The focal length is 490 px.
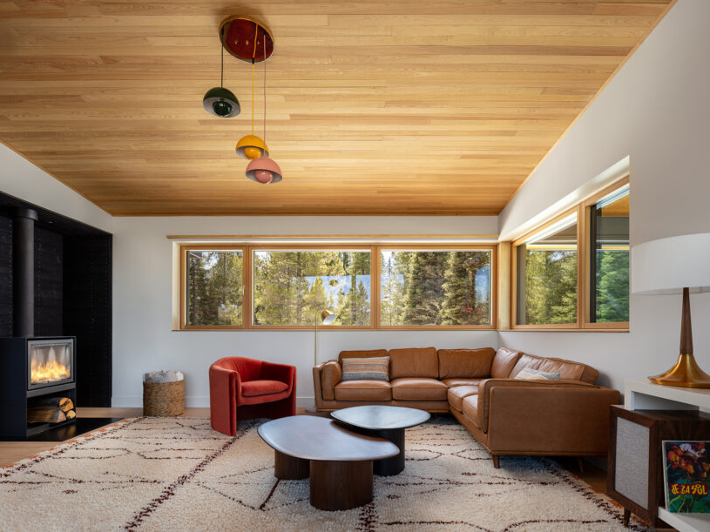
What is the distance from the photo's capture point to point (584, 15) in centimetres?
301

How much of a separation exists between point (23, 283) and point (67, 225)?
1014 millimetres

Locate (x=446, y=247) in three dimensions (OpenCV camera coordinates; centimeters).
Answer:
(128, -26, 676)

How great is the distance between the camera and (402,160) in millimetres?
5084

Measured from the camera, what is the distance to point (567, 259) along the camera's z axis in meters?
4.63

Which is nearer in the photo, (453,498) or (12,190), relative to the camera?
(453,498)

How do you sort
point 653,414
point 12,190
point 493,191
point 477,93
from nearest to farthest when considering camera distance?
point 653,414 → point 477,93 → point 12,190 → point 493,191

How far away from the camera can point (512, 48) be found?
11.0 feet

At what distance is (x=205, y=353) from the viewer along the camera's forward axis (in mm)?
6621

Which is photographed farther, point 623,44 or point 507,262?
point 507,262

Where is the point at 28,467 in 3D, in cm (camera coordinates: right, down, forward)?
(-251, 155, 393)

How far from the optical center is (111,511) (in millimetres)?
3003

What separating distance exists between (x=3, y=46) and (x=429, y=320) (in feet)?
17.0

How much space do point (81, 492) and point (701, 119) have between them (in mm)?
4343

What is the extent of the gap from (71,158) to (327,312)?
130 inches

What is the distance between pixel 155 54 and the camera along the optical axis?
357 centimetres

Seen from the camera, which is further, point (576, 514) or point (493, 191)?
point (493, 191)

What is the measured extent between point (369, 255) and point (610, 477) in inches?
181

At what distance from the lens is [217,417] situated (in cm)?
510

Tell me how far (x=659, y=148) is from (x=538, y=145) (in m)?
1.88

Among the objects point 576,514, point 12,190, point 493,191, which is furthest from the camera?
point 493,191

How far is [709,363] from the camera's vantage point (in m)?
2.40

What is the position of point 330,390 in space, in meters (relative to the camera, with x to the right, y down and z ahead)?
(-0.27, 1.40, 5.52)
